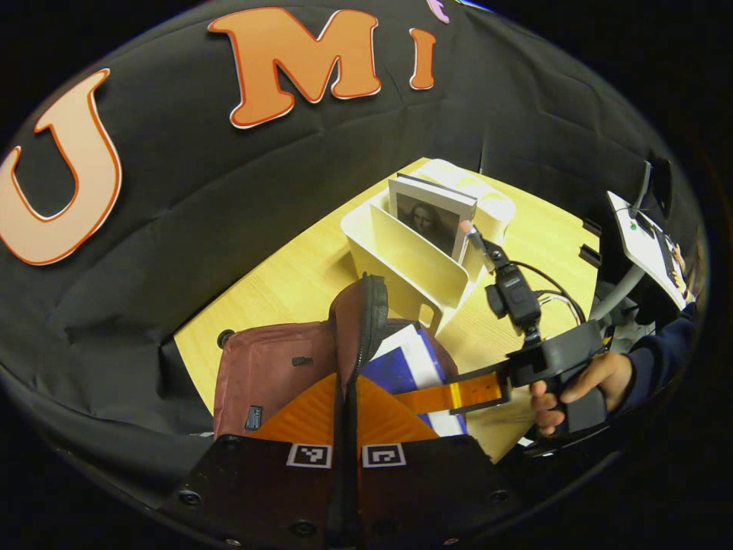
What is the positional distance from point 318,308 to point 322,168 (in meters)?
0.374

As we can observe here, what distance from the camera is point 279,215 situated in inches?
21.31

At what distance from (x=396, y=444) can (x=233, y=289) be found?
0.630 meters

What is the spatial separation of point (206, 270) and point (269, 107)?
40.8 cm

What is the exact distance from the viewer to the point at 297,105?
0.332 m

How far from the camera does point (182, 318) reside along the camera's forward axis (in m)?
0.490

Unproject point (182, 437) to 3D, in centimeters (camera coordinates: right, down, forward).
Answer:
(-39.0, 41.5, 30.4)

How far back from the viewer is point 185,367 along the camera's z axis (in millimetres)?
448

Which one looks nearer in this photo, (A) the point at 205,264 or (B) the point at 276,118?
(B) the point at 276,118

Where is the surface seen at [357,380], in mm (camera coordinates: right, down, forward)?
(-3, 67, 126)

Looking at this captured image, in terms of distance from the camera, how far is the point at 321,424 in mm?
85

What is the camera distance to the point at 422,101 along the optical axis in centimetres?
51.1

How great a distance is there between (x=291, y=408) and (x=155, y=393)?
1.754ft

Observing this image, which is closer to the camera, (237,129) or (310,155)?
(237,129)

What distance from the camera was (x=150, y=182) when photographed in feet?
0.735

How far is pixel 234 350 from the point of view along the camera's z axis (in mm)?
368

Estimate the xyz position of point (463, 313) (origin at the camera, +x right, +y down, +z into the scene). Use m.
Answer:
(0.201, 0.088, 0.468)

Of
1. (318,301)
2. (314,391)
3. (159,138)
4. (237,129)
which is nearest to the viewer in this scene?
(314,391)

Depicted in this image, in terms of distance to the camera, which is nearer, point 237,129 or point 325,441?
point 325,441

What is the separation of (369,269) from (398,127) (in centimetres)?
51.0

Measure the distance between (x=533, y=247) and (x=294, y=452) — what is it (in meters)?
0.715

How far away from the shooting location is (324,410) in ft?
0.317

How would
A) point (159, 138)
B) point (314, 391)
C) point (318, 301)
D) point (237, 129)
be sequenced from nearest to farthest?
1. point (314, 391)
2. point (159, 138)
3. point (237, 129)
4. point (318, 301)
